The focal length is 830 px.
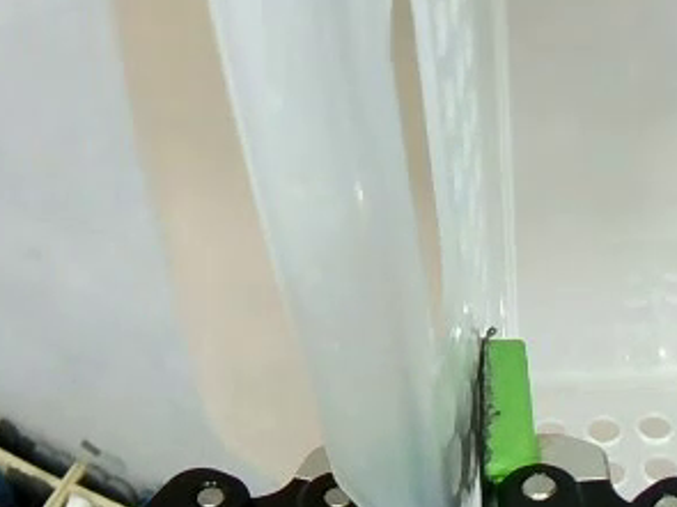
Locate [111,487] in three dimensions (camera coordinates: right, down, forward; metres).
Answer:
(-0.828, 0.853, 2.872)

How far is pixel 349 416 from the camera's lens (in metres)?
0.098

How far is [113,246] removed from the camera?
1.907 m

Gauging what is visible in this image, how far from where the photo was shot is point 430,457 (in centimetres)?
10.4

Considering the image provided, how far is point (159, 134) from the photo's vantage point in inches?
11.18

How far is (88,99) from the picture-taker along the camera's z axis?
64.11 inches

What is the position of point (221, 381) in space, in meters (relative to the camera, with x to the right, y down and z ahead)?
(-0.053, 0.058, 0.369)

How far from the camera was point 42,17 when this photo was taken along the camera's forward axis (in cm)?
153.3

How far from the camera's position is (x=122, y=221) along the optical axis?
1.831 m

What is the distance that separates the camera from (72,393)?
8.216ft

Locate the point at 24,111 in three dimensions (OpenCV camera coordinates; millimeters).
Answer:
(-700, -294, 1734)

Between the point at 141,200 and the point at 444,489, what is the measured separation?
1.712 metres

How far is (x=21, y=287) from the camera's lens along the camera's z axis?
2.222 m
